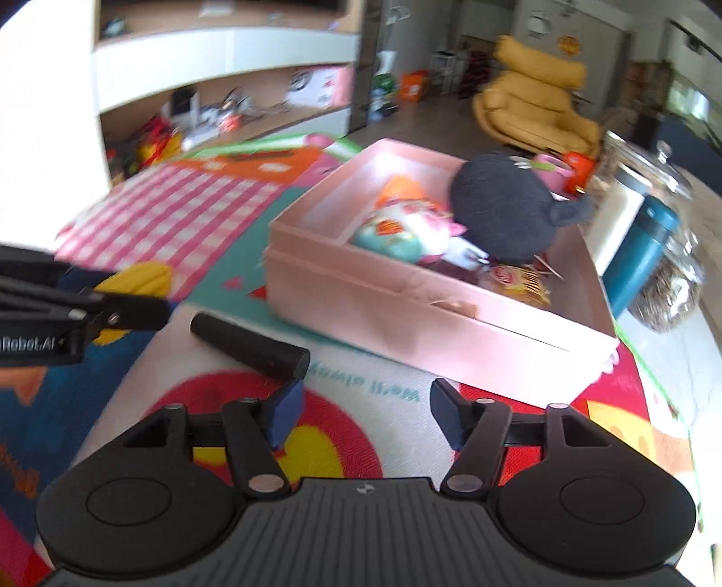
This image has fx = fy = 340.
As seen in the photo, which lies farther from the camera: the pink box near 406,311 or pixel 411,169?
pixel 411,169
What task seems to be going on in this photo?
Robot grippers seem to be picking up small items from the table and putting them into a box.
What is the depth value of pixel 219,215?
roughly 29.0 cm
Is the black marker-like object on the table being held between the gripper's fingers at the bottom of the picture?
No, it is lying on the tablecloth.
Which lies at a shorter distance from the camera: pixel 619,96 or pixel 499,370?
pixel 499,370
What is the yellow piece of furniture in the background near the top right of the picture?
It is a padded armchair.
